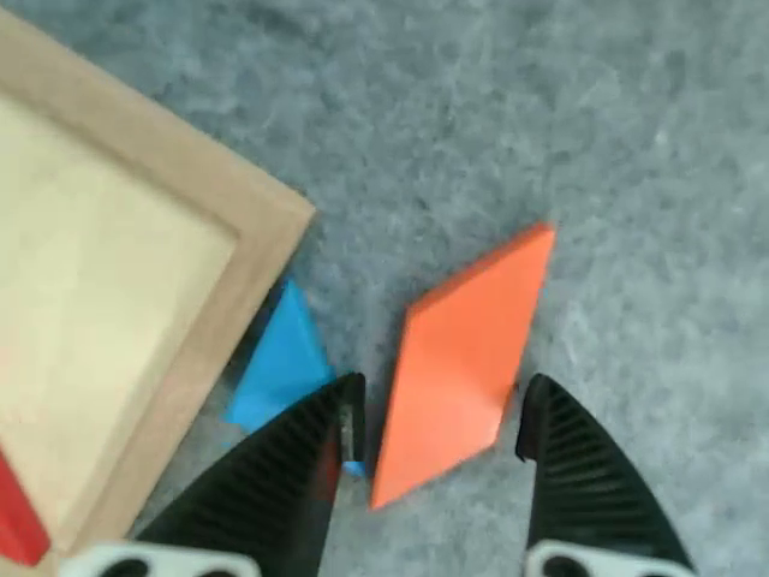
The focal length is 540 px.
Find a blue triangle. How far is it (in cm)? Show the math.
Position in the image: (280, 362)
Edges: (256, 348), (327, 381)
Apparent size = sqrt((327 - 256)**2 + (381 - 348)**2) = 78 px
Physical size ~ 1.7 cm
Distance = focal length * physical size / apparent size = 540 * 1.7 / 78 = 11.8 cm
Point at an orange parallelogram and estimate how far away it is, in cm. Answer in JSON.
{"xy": [462, 360], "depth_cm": 11.6}
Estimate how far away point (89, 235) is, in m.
0.11
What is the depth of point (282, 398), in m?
0.12
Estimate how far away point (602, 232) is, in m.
0.12
